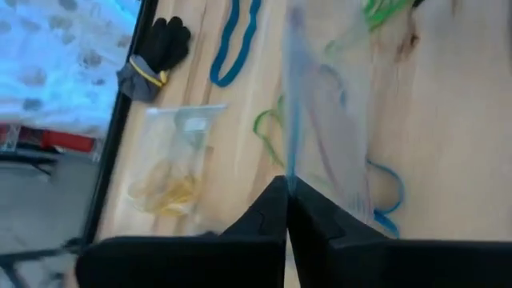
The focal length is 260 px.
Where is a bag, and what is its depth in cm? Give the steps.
Location: (164, 186)
Opposite edges: (159, 213), (186, 107)
Size in pixels = √((186 - 159)² + (213 - 107)²) = 109 px
True size ≈ 16.4 cm
Distance = focal length × true size / size in pixels = 260 × 16.4 / 109 = 39.1 cm
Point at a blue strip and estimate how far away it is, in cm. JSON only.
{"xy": [222, 81], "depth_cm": 35.5}
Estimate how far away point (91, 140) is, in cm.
141.2
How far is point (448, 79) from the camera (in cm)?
21.7
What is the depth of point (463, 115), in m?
0.207
